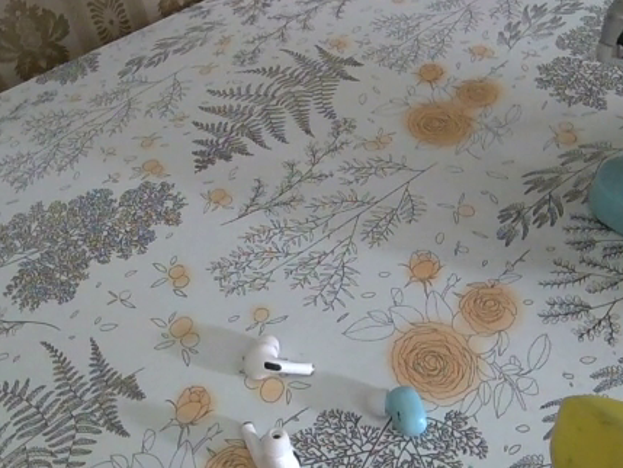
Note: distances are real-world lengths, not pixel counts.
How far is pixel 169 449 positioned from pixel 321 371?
0.080 meters

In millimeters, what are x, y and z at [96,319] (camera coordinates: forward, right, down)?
(305, -119, 47)

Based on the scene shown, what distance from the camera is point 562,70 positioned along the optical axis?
40.9cm

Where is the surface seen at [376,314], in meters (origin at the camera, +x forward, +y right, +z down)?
(0.296, 0.033, 0.041)

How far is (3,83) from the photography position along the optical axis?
0.469 m

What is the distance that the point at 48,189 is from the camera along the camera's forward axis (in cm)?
37.3

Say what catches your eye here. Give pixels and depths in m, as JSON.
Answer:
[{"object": "counter", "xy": [77, 164], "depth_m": 0.388}]

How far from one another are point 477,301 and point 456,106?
0.510 feet

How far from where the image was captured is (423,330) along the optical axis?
11.34 inches

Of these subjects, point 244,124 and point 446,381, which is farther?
point 244,124

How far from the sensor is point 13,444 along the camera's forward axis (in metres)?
0.262

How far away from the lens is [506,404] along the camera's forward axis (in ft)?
0.860

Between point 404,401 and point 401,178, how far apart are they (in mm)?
150

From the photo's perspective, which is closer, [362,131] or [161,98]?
[362,131]

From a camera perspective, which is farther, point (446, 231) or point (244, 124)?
point (244, 124)

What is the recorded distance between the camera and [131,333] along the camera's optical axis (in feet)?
0.975

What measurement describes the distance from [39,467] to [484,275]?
0.240 meters

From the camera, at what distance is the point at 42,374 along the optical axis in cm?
28.5
